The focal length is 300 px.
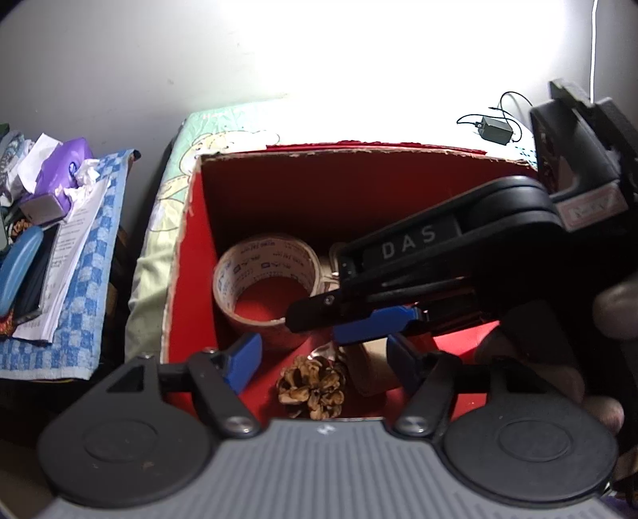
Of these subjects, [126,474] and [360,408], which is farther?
[360,408]

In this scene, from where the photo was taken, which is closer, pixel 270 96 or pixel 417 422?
pixel 417 422

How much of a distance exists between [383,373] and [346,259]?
0.126 meters

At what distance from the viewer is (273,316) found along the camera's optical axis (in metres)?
0.261

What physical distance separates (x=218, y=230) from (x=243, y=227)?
0.89 inches

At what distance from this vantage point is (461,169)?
0.230 m

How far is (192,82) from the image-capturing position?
1.439ft

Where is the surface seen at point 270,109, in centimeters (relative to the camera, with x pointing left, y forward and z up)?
(10.7, 49.2, 29.1)

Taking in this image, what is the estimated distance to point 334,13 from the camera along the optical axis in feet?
1.270

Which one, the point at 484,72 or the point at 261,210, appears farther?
the point at 484,72

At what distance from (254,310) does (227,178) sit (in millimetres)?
122

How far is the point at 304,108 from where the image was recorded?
1.626ft

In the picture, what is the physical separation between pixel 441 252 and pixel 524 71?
0.794 meters

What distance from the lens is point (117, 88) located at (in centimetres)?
38.7

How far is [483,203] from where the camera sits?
3.10 inches

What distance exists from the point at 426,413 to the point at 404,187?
0.209m

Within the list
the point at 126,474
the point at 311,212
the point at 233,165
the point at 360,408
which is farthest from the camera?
the point at 311,212

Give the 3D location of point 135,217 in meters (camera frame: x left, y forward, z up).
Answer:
(0.483, 0.625, 0.120)

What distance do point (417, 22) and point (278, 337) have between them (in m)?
0.601

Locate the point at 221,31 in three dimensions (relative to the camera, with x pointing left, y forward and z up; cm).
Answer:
(18.7, 37.3, 40.9)

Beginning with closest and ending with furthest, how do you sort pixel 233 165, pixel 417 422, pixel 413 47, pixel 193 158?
1. pixel 417 422
2. pixel 233 165
3. pixel 193 158
4. pixel 413 47

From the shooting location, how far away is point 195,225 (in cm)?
17.4

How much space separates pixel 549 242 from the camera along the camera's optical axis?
0.073m
